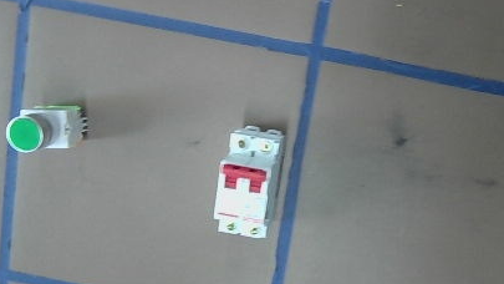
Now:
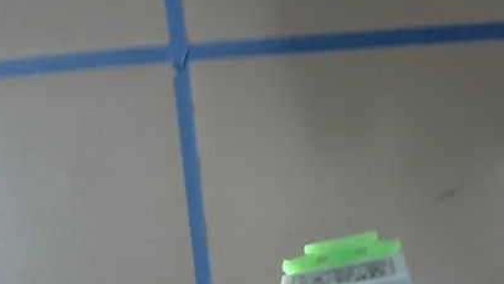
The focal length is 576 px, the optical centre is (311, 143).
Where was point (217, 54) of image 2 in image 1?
[51, 5]
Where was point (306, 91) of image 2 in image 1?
[108, 47]
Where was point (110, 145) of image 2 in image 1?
out of view
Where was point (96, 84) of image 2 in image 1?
out of view
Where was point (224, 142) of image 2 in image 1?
[44, 69]
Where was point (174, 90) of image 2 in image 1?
[17, 23]
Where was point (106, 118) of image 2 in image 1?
out of view
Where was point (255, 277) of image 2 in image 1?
[47, 172]
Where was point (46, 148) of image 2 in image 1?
out of view
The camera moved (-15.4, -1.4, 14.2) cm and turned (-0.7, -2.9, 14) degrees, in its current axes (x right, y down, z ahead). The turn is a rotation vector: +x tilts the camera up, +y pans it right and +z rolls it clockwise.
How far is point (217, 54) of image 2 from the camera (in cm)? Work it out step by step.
Same point in image 1: (51, 5)
Lens distortion: small
Without the rotation = (51, 5) rotated by (0.7, 2.9, -14) degrees = (59, 63)
Parallax in x = 59 - 217 = -158 px
Pixels from centre = 59 - 311 = -252 px
Depth = (focal length * move right - pixels from centre * move ahead) / parallax = (576 * (-15.4) - (-252) * 14.2) / (-158) = (-8870.4 - (-3578.4)) / (-158) = -5292 / (-158) = 33.5 cm
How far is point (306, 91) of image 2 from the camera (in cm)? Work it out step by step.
Same point in image 1: (108, 47)
Lens distortion: small
Without the rotation = (108, 47) rotated by (0.7, 2.9, -14) degrees = (122, 89)
Parallax in x = 122 - 306 = -184 px
Pixels from centre = 122 - 311 = -189 px
Depth = (focal length * move right - pixels from centre * move ahead) / parallax = (576 * (-15.4) - (-189) * 14.2) / (-184) = (-8870.4 - (-2683.8)) / (-184) = -6186.6 / (-184) = 33.6 cm
